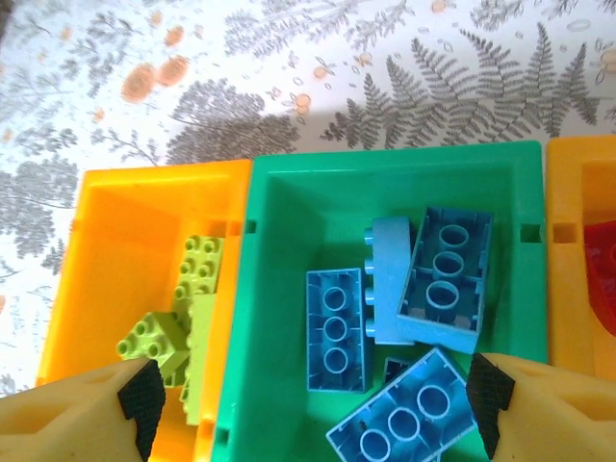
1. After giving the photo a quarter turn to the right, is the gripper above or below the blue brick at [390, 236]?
Above.
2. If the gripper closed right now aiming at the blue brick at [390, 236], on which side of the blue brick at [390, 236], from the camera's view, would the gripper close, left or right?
Left.
